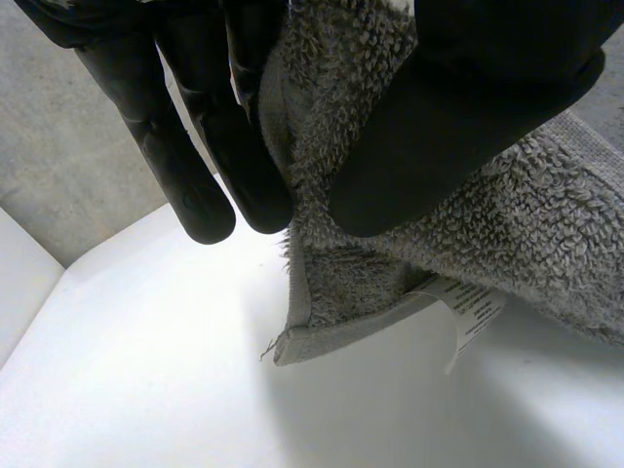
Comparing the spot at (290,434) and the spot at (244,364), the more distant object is the spot at (244,364).
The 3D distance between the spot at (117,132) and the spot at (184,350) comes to 18.1 in.
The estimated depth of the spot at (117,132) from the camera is 23.3 in.
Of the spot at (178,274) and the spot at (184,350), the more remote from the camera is the spot at (178,274).
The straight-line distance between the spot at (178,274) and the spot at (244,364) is 7.0 in.
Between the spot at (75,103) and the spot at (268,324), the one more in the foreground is the spot at (268,324).
